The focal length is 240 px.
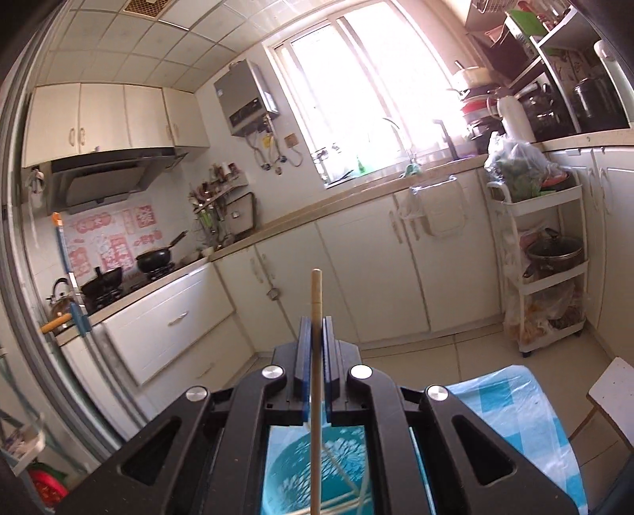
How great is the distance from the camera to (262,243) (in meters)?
1.215

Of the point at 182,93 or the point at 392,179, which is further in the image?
the point at 182,93

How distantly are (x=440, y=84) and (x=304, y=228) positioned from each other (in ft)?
4.257

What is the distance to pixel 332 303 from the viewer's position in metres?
1.190

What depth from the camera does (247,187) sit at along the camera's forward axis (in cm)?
173.6

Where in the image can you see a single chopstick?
(316, 301)

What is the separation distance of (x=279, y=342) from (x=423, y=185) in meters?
1.161

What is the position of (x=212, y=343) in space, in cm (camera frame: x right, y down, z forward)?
(-59.5, 44.2, 125.5)

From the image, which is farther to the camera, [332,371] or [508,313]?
[508,313]

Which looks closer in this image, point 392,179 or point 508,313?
point 508,313

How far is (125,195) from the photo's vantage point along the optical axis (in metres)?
1.354

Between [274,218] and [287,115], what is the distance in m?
0.759

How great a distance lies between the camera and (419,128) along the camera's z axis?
1235mm

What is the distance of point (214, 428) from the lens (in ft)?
0.204

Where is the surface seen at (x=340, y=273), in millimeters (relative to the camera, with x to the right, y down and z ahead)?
(111, 35, 1118)

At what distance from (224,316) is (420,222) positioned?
117.5cm

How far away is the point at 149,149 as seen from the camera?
1135mm

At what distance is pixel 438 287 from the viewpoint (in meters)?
0.963
